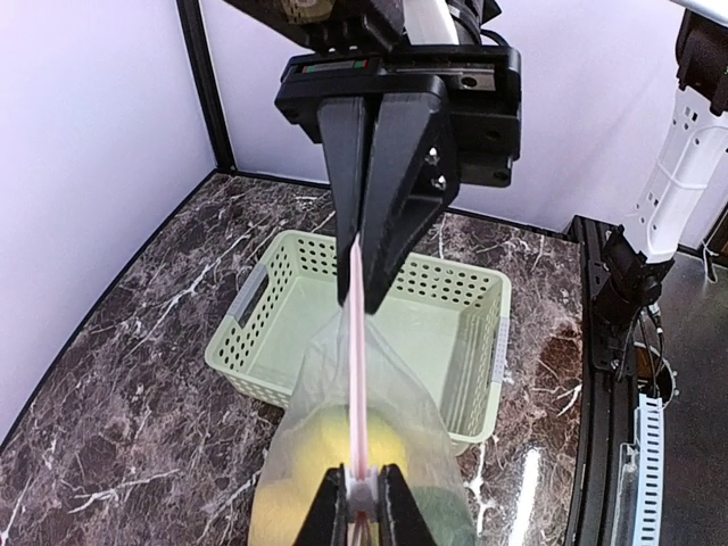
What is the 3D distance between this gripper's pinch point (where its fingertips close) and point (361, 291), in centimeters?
6.0

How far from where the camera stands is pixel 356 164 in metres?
0.135

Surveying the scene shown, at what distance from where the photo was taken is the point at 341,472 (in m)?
0.088

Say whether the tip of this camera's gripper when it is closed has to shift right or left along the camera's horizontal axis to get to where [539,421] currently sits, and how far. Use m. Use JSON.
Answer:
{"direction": "right", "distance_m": 0.211}

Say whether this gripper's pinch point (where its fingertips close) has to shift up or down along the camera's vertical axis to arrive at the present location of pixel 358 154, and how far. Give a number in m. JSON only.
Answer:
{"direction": "up", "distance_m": 0.097}

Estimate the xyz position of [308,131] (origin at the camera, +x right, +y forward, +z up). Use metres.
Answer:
(-0.020, 0.165, 0.064)

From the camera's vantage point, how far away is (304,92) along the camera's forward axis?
0.472ft

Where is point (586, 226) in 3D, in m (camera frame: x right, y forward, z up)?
(0.411, 0.607, 0.084)

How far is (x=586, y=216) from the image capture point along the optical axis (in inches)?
24.65

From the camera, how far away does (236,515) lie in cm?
34.1

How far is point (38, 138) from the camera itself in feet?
1.277

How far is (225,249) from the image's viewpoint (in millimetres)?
602

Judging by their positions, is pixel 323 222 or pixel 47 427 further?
pixel 323 222

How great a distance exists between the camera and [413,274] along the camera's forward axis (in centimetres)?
48.5

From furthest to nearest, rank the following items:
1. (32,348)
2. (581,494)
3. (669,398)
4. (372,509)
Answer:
(32,348) > (669,398) > (581,494) > (372,509)

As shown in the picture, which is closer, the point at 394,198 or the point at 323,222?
the point at 394,198

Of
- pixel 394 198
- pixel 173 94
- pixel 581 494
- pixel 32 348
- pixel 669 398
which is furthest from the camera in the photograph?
pixel 173 94

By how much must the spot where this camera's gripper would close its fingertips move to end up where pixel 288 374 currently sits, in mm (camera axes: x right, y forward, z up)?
(-81, 357, -65)

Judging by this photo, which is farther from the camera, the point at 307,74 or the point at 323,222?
the point at 323,222

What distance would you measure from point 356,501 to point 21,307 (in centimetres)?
58.1

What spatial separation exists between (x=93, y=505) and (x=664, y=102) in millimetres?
964

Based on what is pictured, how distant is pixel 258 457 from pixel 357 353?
0.340 metres

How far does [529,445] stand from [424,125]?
0.388 metres

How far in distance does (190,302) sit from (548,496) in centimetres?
52.7

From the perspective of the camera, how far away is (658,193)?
31.1 cm

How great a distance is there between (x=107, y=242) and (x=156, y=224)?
11.9 centimetres

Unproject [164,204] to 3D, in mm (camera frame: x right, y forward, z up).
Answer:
(-362, 675, 134)
